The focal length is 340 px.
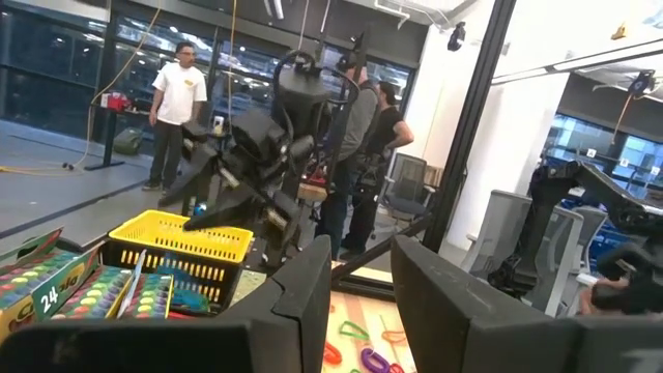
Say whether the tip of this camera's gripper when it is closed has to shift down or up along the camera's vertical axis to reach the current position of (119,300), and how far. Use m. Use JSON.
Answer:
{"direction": "down", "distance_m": 0.051}

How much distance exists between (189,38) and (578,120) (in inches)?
194.42

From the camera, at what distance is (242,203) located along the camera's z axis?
0.361m

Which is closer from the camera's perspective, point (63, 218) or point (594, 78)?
point (63, 218)

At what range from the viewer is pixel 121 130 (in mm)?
4098

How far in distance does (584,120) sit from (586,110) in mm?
129

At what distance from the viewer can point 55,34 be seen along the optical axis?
3.747 m

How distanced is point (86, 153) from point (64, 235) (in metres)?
2.013

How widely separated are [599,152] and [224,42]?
16.176 ft

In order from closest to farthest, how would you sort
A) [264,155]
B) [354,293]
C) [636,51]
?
[264,155] < [354,293] < [636,51]

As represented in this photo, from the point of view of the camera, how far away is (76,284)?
0.678ft

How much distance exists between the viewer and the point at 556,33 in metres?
3.211

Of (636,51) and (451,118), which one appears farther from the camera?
(451,118)

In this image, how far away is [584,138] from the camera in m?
4.251

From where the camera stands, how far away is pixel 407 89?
173.54 inches

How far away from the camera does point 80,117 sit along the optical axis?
389.5 centimetres

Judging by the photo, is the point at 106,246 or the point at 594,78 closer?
the point at 106,246

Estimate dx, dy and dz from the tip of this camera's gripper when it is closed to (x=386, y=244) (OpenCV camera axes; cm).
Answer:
(12.1, 11.4, 71.4)

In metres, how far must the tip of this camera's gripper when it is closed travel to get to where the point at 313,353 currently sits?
0.044

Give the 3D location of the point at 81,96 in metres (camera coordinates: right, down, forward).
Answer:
(-2.938, -1.082, 3.870)

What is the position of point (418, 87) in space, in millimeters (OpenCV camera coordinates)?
(1079, -1305, 4280)

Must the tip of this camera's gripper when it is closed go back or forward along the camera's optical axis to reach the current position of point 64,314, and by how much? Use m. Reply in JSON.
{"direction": "forward", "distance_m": 0.073}

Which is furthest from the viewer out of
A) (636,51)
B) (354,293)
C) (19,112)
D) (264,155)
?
(19,112)

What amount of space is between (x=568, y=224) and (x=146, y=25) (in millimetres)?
4580

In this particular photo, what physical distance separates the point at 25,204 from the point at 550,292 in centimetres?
386.9

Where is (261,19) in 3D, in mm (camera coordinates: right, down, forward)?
(-878, -2083, 4077)

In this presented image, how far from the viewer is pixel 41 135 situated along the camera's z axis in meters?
3.890
